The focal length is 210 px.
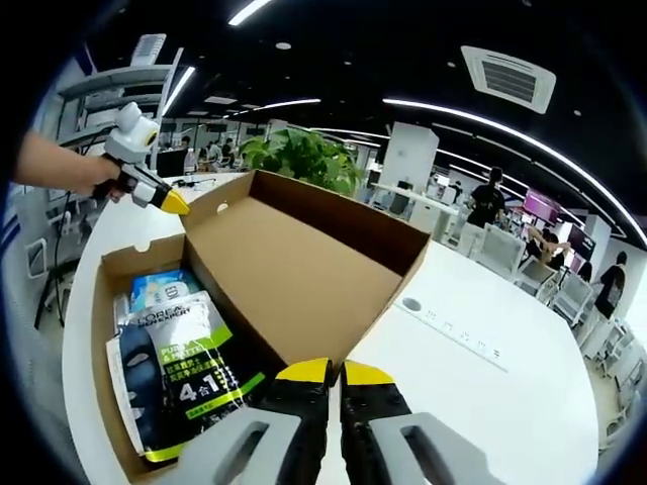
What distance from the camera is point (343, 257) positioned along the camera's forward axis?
227mm

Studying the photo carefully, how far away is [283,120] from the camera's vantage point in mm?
5540

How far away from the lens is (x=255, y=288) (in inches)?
7.85

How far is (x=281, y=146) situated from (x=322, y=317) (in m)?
0.446

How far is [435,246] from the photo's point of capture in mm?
828

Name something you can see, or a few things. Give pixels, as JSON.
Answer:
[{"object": "brown cardboard shoe box", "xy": [111, 273]}]

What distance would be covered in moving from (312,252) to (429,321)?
27.0 cm

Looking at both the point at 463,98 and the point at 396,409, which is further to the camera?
the point at 463,98

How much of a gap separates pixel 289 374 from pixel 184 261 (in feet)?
0.950

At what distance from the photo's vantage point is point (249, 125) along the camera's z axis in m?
5.221

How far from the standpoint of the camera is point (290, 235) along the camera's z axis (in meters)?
0.256

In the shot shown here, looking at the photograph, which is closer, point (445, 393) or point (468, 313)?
point (445, 393)

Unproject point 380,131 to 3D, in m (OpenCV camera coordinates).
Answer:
(1.335, -3.589, 5.158)

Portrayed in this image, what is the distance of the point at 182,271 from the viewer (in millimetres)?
276

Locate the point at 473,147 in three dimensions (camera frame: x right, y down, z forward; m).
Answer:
(3.906, -3.124, 4.402)

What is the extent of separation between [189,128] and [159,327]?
7034 millimetres

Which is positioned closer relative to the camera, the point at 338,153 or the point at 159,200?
the point at 159,200

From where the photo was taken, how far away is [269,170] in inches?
21.03
